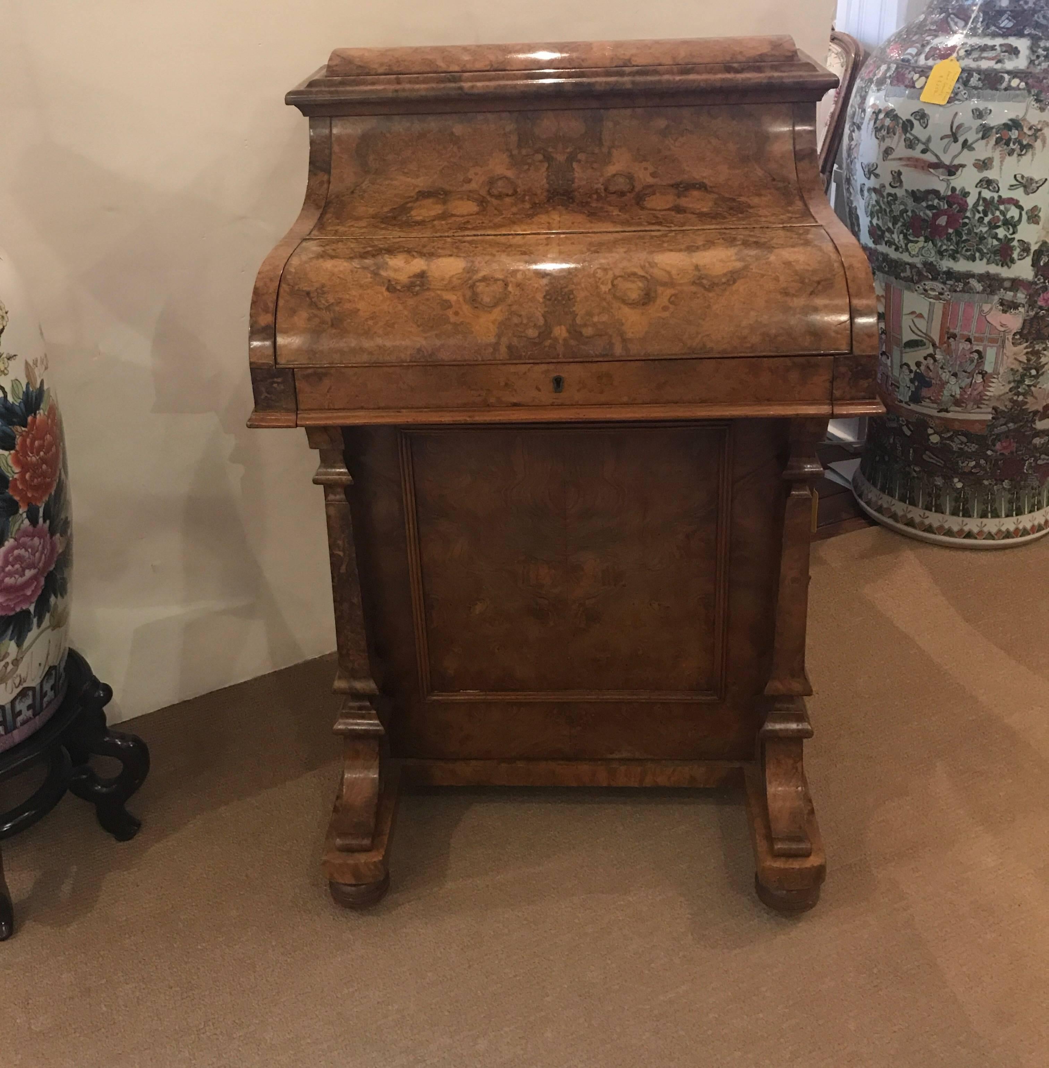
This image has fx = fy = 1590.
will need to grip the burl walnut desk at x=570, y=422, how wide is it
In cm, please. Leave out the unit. 61.4
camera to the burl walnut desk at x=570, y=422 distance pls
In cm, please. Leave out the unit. 152.4
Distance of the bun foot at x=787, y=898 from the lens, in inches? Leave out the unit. 64.6
